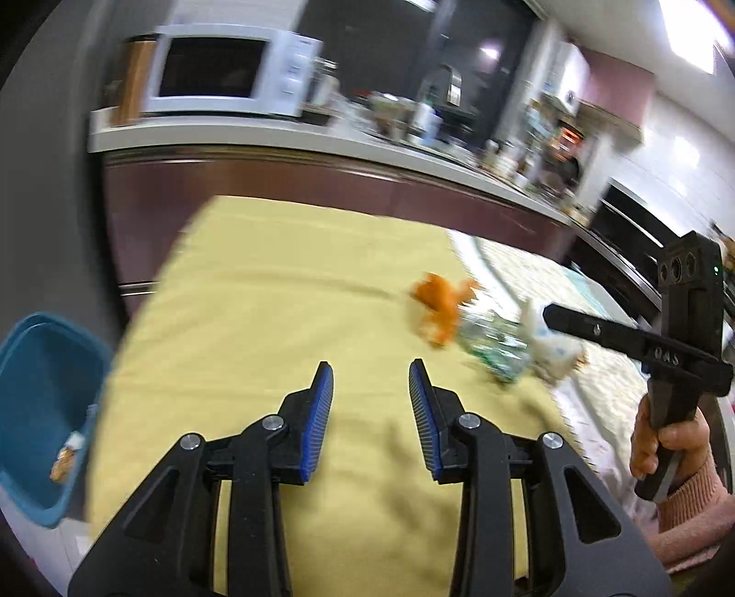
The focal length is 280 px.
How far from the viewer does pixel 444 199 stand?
0.819 m

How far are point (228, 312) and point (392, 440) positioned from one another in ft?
0.471

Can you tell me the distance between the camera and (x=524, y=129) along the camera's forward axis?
57.36 inches

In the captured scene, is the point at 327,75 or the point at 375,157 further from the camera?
the point at 327,75

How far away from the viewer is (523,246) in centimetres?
129.1

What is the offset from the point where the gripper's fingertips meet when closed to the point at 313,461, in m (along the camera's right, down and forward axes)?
(-0.017, 0.016, -0.055)

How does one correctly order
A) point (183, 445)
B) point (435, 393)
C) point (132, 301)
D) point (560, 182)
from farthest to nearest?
point (560, 182), point (132, 301), point (435, 393), point (183, 445)

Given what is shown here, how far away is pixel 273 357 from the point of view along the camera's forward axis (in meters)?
0.174

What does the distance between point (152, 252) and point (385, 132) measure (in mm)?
974

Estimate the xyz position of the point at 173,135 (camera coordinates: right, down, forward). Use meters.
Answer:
(-0.368, -0.301, 0.367)

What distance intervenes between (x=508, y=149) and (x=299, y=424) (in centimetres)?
196.9

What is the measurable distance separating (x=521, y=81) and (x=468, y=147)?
27.23 inches

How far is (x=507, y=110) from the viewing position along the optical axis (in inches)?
56.28

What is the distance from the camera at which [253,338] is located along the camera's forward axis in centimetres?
18.0

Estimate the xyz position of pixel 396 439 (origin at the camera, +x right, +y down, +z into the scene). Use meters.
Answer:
(0.016, 0.085, 0.154)

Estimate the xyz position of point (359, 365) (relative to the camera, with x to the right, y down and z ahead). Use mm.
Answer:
(-7, 48, 192)

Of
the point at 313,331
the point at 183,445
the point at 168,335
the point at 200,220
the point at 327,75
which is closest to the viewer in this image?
the point at 183,445

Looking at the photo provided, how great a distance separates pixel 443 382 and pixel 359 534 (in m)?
0.130

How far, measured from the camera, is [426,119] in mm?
1136

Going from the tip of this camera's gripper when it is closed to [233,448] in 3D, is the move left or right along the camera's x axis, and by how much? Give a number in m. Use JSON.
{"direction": "left", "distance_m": 0.041}

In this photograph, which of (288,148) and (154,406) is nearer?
(154,406)

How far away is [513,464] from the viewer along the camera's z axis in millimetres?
64

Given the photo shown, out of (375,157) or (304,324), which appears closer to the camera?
(304,324)

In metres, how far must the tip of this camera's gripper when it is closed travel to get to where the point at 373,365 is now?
0.067

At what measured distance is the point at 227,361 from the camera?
15.8cm

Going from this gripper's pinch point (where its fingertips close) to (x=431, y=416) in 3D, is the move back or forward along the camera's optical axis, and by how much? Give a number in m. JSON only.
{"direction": "back", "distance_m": 0.045}

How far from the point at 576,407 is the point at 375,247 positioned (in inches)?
11.79
